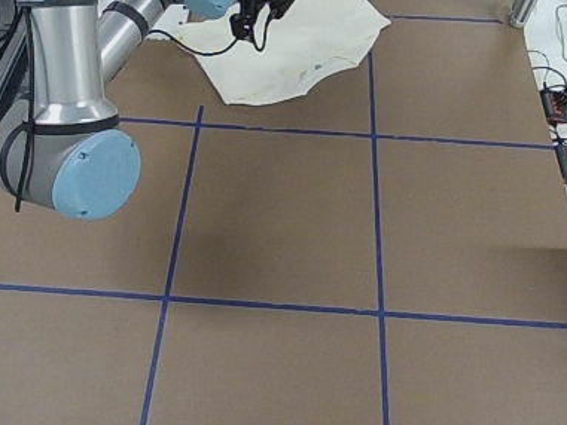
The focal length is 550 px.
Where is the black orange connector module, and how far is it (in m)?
(555, 100), 1.377 m
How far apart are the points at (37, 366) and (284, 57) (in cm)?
84.9
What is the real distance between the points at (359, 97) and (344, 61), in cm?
11.4
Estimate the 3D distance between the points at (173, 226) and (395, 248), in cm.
44.2
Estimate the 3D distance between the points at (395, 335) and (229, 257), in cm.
33.6
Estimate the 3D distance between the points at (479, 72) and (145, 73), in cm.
82.0
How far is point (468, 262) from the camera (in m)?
1.065
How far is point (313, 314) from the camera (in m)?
1.004
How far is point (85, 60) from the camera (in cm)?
65.7
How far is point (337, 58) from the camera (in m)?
1.364
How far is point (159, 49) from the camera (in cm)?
139.1
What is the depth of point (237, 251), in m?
1.074
